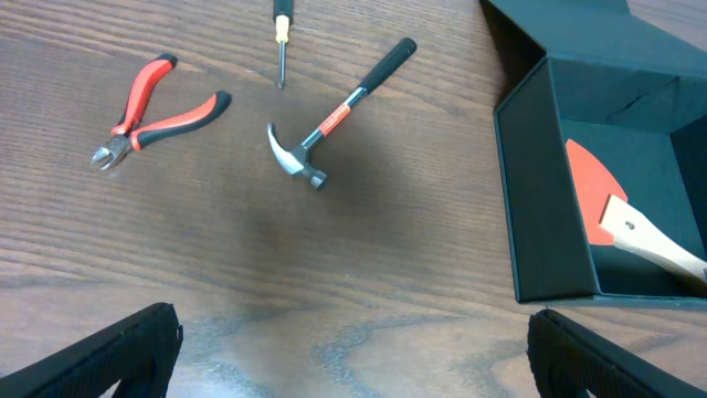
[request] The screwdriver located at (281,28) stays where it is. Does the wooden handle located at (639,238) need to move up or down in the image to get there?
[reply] Up
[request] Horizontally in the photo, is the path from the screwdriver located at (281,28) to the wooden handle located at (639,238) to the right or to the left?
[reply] Right
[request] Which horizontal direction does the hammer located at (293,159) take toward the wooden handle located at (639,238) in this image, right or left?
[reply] Right
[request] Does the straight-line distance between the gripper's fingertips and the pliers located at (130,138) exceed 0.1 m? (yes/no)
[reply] Yes
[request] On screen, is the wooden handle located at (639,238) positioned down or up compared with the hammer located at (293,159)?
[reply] Down
